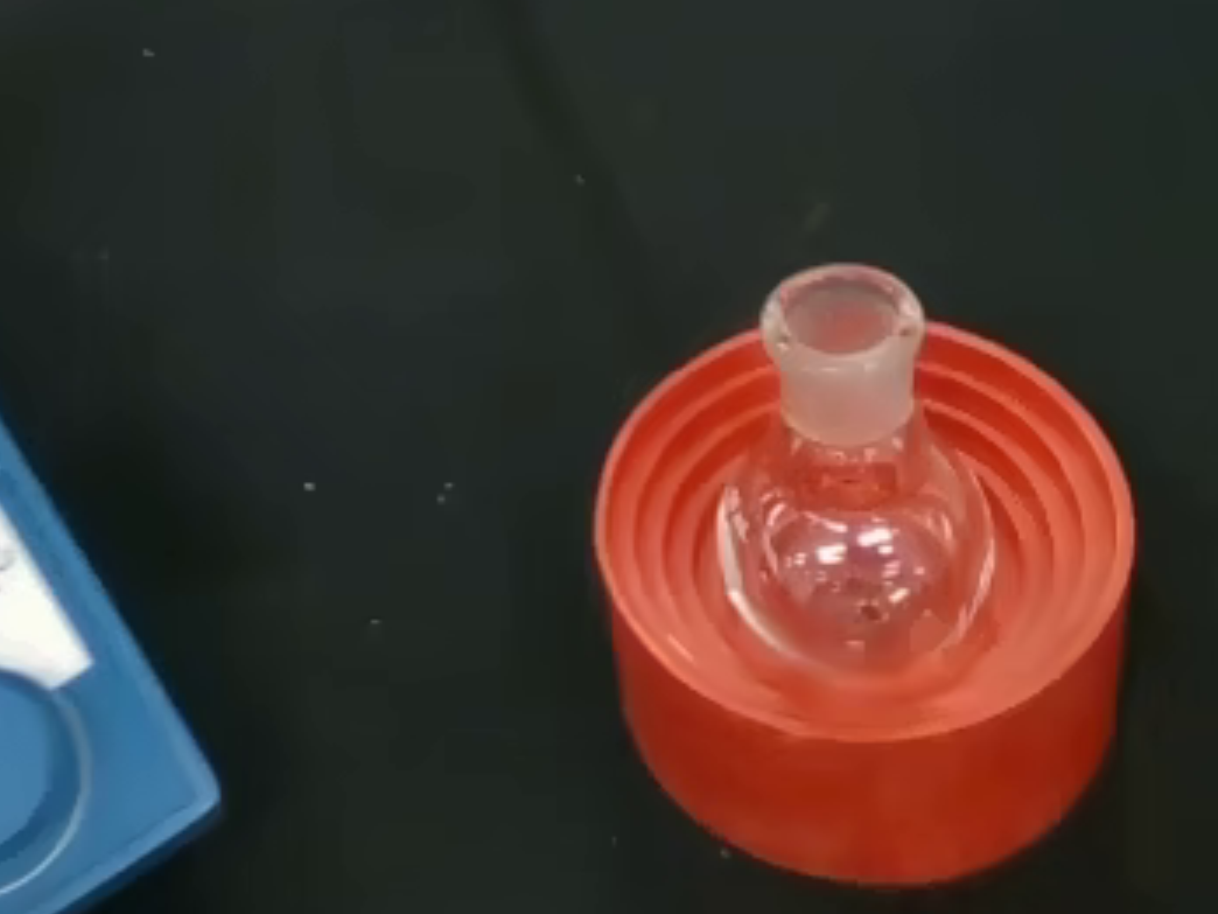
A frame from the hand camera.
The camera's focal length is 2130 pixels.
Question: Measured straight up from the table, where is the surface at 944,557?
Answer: 49 millimetres.

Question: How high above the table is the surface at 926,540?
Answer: 52 millimetres.

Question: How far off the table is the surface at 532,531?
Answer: 0 millimetres.

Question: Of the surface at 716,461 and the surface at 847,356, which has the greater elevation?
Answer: The surface at 847,356.

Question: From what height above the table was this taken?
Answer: 376 millimetres.

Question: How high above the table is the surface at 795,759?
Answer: 43 millimetres.

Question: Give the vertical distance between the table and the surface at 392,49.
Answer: 0 millimetres.

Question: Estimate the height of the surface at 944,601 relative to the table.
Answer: 43 millimetres.

